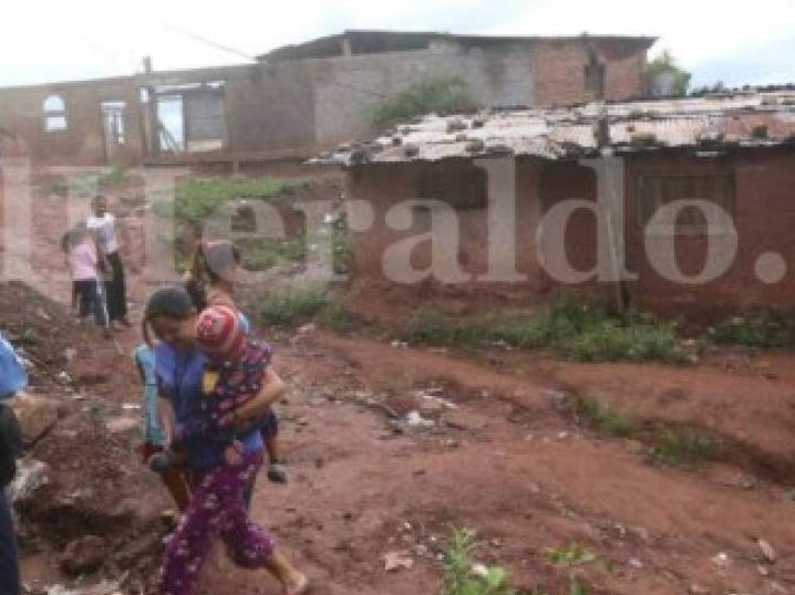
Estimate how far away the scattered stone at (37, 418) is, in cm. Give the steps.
Edge pixels: (33, 393), (33, 443)
Real span ≈ 29.4 cm
Span in the image = 443 − 393 = 50 px
Focal length ≈ 780 px
Depth = focal length × real span ÷ span in the image = 780 × 29.4 ÷ 50 = 458.6 cm
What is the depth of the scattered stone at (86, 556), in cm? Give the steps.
Edge pixels: (58, 557), (108, 557)
Real span ≈ 24.6 cm
Span in the image = 108 − 58 = 50 px
Depth = focal length × real span ÷ span in the image = 780 × 24.6 ÷ 50 = 383.8 cm
